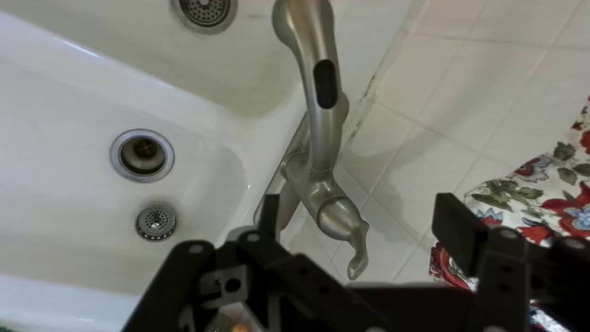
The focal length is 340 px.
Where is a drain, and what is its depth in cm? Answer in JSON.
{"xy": [156, 218], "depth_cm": 69.9}
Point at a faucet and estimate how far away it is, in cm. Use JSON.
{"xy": [302, 16], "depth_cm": 27.0}
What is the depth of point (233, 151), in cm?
53.0
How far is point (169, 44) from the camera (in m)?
0.59
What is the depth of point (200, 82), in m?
0.61
